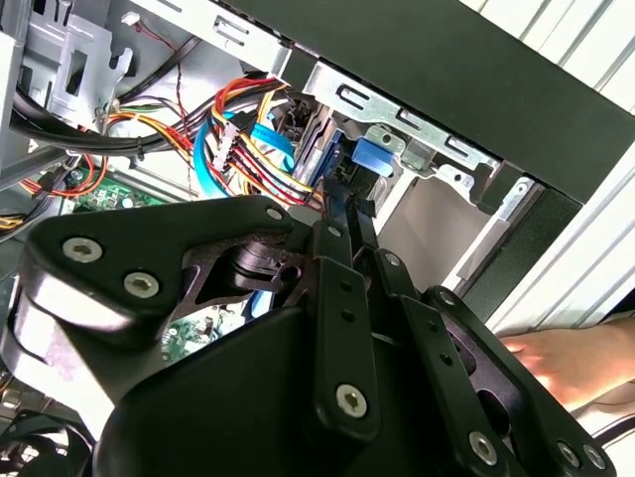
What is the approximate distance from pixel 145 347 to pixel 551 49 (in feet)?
1.183

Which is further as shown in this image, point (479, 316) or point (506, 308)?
point (506, 308)

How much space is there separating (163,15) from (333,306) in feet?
0.387

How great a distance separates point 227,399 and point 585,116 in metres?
0.162

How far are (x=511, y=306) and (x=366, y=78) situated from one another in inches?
13.95

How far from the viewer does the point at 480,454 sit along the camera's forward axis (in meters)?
0.064

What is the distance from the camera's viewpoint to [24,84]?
0.291m

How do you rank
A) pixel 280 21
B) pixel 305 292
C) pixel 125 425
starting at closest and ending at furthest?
pixel 125 425, pixel 305 292, pixel 280 21

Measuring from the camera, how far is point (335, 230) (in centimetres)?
12.6

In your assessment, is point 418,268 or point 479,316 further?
point 418,268

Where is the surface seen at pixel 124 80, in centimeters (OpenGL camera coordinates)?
(-14.7, 11.9, -29.8)

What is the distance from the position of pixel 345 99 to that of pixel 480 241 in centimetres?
8.8

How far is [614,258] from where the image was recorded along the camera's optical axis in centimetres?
38.8

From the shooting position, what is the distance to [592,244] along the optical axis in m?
0.381

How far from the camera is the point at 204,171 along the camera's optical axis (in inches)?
6.60

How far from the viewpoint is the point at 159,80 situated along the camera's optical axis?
0.299 m

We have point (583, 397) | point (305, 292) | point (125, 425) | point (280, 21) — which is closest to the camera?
point (125, 425)

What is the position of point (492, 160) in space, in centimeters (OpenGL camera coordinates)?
(7.2, 3.1, -16.0)

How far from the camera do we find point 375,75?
0.140 metres

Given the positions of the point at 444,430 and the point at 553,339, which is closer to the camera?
the point at 444,430

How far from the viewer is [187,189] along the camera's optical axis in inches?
13.14

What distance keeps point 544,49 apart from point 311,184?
0.824ft

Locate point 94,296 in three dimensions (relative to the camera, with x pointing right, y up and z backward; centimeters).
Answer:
(-3.6, -1.0, -6.3)
